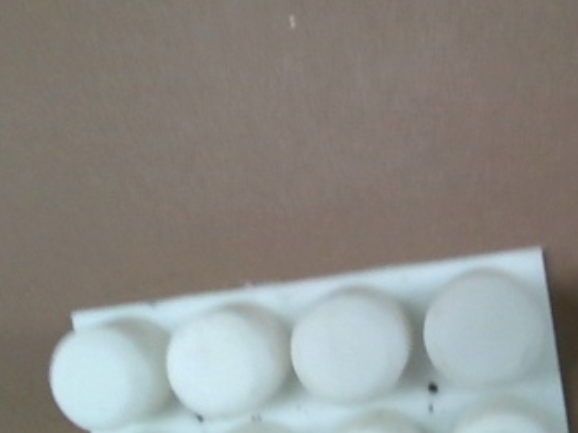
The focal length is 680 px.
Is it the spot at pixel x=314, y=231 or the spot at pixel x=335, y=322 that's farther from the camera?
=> The spot at pixel x=314, y=231 sits farther back.
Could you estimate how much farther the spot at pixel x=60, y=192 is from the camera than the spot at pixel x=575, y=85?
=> It's 47mm deeper.
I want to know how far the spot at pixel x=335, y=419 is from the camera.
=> About 168mm from the camera.
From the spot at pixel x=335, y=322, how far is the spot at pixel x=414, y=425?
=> 32mm
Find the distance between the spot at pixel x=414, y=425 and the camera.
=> The spot at pixel x=414, y=425 sits about 161mm away.
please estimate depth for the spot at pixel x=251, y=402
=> About 169mm from the camera.
